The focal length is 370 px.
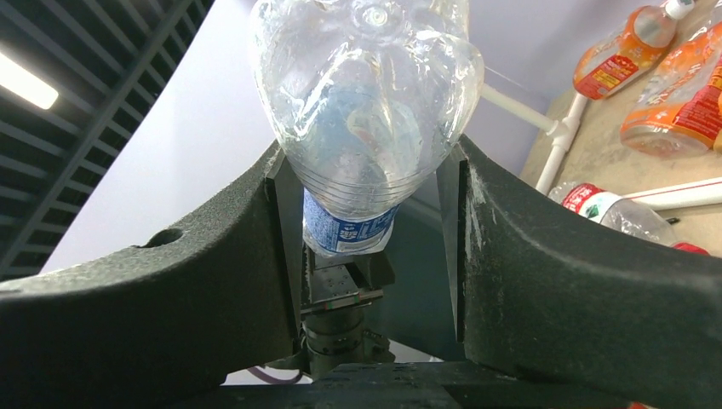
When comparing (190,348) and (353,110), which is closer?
(190,348)

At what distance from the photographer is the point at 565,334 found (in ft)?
0.194

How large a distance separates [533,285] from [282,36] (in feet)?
0.284

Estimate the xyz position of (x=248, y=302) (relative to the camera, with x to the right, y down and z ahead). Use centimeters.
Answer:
(-2.7, 2.1, 8.2)

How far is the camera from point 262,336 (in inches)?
3.54

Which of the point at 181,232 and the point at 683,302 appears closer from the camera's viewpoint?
the point at 683,302

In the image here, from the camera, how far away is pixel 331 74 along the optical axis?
0.095 meters

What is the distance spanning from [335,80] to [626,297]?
0.077m

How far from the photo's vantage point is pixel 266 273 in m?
0.091

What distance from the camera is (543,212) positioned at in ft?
0.240

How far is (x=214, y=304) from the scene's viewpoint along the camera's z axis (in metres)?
0.070

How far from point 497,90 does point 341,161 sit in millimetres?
702

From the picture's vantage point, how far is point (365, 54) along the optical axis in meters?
0.095

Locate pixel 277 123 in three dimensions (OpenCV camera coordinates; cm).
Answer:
(-2.5, -2.4, 10.4)

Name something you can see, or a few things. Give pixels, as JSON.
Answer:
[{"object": "crushed red-label bottle", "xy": [604, 209]}]

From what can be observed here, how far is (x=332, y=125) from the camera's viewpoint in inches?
3.85

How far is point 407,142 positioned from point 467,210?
0.080 feet

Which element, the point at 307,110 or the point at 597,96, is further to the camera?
the point at 597,96
